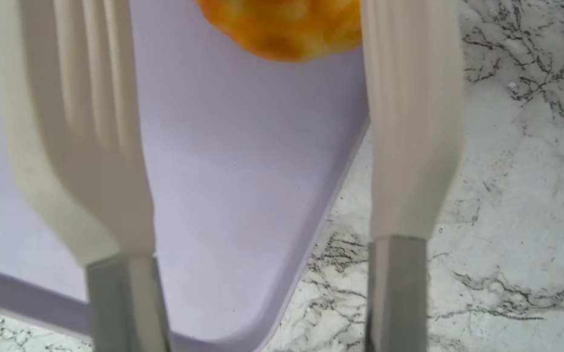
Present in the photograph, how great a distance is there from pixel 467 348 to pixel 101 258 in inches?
9.36

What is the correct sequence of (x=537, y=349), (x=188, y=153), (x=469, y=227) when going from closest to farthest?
(x=188, y=153) → (x=469, y=227) → (x=537, y=349)

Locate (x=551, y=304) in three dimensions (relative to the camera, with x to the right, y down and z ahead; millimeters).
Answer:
(163, 72, 251)

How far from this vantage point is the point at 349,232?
0.214 metres

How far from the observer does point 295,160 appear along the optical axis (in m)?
0.197

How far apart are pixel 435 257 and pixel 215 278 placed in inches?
4.76

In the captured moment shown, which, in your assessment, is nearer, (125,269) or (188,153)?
(125,269)

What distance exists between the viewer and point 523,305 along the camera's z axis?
0.247 meters

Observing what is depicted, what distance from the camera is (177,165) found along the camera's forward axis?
187 millimetres

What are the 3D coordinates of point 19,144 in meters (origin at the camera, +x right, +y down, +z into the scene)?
(-0.040, -0.005, 0.061)

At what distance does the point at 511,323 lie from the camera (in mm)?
248

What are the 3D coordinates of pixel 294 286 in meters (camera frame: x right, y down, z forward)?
(0.006, 0.049, 0.198)

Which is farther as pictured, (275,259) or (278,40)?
(275,259)

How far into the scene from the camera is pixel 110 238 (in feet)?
0.228

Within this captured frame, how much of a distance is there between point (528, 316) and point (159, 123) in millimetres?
237

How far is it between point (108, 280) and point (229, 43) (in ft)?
0.437

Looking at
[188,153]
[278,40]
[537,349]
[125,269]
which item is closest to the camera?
[125,269]

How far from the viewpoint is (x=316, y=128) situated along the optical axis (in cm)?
19.6

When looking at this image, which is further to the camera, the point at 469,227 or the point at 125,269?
the point at 469,227

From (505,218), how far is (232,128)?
0.532 ft

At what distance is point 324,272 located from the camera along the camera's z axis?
8.52 inches

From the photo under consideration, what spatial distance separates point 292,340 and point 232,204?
79 mm

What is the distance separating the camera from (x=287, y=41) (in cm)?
16.3
